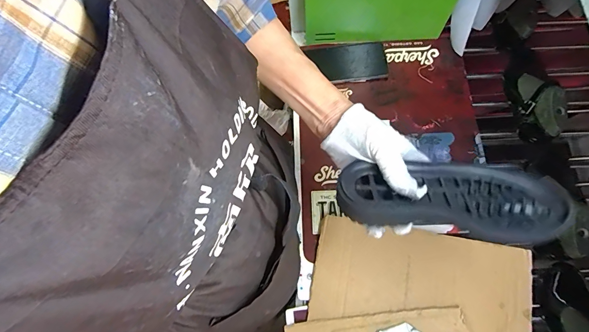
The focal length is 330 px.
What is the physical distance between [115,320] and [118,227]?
2.84 inches

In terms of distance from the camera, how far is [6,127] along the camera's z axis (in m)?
0.13

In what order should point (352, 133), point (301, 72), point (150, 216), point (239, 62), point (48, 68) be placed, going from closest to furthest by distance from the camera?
point (48, 68)
point (150, 216)
point (239, 62)
point (352, 133)
point (301, 72)

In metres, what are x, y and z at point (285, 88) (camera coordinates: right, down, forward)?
(-0.010, -0.087, 0.370)

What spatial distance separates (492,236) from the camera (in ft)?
0.96

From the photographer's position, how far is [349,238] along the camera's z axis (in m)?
0.53

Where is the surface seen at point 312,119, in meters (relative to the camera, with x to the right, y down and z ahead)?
(0.021, -0.052, 0.371)

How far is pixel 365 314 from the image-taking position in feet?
1.58

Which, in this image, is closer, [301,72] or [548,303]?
[301,72]

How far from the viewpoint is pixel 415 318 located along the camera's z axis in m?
0.48

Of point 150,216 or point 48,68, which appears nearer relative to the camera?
point 48,68

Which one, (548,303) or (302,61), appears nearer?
(302,61)

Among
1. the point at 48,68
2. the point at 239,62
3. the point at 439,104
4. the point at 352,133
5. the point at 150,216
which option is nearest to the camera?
the point at 48,68

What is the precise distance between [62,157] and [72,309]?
3.29 inches

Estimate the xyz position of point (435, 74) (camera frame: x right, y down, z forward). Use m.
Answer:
(0.272, -0.176, 0.631)

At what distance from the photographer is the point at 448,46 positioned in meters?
0.64

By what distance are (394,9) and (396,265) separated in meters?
0.43

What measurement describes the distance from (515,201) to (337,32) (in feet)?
1.49

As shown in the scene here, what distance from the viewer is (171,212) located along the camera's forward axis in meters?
0.18

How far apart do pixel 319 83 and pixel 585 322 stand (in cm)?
51.7

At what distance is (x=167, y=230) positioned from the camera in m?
0.18

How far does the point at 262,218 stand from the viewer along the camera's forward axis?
0.36 m

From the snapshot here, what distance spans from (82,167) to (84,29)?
61mm
